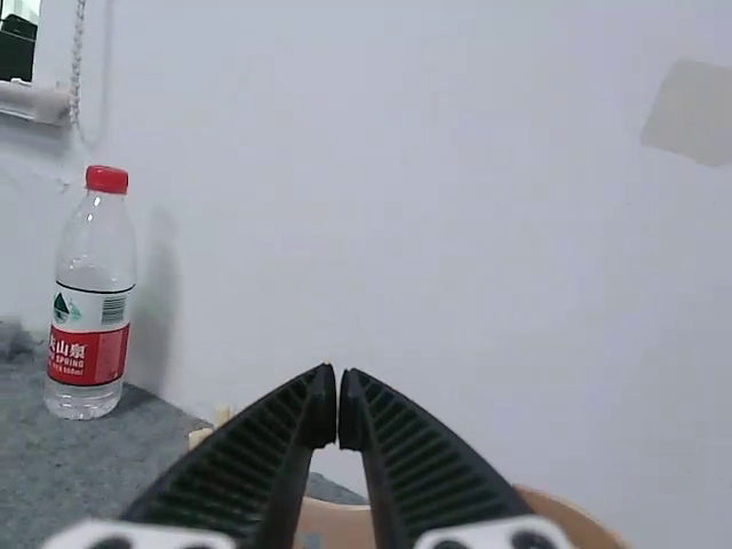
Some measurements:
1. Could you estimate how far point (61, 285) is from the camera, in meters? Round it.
Somewhere near 0.44 meters.
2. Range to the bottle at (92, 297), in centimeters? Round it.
45 centimeters.
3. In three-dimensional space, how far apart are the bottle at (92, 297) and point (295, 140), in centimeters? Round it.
approx 22 centimeters
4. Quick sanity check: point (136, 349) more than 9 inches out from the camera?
yes
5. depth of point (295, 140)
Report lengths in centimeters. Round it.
Roughly 46 centimeters.
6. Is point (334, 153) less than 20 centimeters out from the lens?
no
